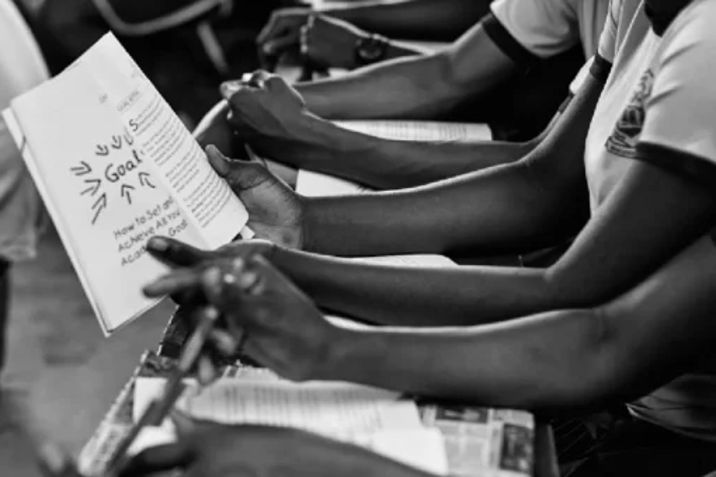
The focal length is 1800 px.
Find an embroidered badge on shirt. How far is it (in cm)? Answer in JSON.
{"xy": [631, 121], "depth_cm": 152.4}
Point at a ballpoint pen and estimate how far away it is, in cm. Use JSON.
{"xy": [169, 389], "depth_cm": 135.4}
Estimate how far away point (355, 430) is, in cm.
139.3
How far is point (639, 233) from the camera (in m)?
1.43
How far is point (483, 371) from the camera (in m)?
1.43
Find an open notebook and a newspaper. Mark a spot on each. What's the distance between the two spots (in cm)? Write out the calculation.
Open notebook: pixel (305, 414), depth ≈ 141.1 cm
Newspaper: pixel (462, 432), depth ≈ 140.3 cm
Difference across the image ≈ 12.3 cm
Depth difference = 141.1 - 140.3 = 0.8 cm
Straight-line distance = √(difference across the image² + depth difference²) = √(12.3² + 0.8²) = 12.3 cm
